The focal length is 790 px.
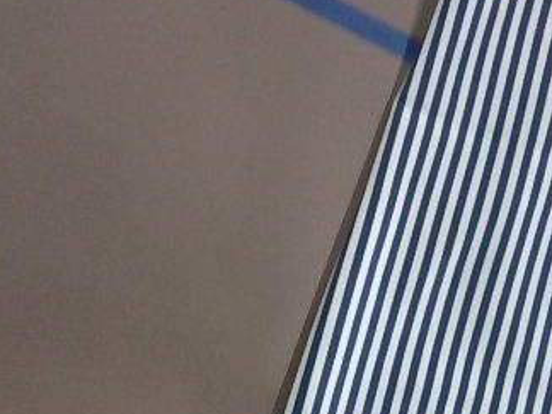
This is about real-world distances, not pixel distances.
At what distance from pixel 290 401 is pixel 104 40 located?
0.14 meters

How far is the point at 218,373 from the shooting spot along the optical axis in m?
0.26

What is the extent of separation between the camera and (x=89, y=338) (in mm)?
263

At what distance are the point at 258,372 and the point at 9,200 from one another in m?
0.10

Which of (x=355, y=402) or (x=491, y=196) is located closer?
(x=355, y=402)

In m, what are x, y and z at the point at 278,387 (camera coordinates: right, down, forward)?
(0.001, 0.061, 0.264)

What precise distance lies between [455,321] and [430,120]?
74mm

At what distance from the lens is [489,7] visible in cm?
30.1

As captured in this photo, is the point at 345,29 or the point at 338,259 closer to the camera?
the point at 338,259

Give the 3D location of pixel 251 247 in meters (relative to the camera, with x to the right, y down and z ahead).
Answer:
(-0.008, 0.014, 0.275)

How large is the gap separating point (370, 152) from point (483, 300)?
0.07 meters

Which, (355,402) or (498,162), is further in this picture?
(498,162)

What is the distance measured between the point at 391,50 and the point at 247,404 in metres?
0.14

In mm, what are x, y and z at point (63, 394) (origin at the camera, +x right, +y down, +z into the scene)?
(-68, 61, 258)

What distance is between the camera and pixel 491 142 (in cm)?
29.0

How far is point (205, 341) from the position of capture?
10.46 inches

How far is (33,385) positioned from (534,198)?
7.31 inches

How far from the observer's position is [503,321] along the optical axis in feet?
0.91

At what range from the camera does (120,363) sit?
0.26m

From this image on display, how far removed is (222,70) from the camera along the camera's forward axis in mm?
289

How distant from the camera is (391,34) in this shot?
11.70 inches
